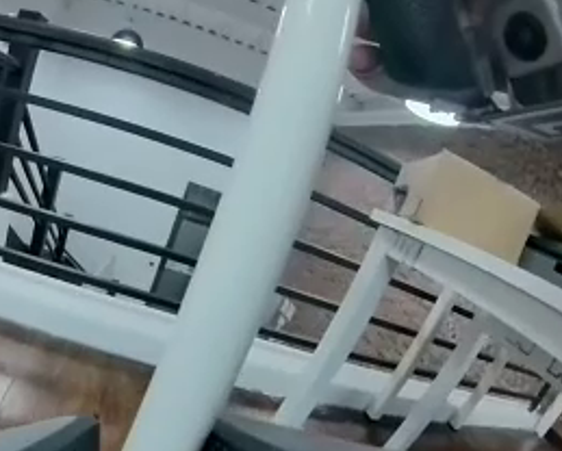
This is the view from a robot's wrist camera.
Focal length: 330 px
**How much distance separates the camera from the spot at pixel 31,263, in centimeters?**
The depth is 87.7 cm.

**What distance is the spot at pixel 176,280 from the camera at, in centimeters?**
Roughly 659.1 cm from the viewpoint.

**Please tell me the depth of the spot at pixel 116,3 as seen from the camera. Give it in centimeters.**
Close to 477.2 cm.

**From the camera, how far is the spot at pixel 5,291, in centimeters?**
It's 81.1 cm away.

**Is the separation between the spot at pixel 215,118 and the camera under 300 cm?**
no

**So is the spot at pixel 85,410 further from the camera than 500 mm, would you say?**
yes

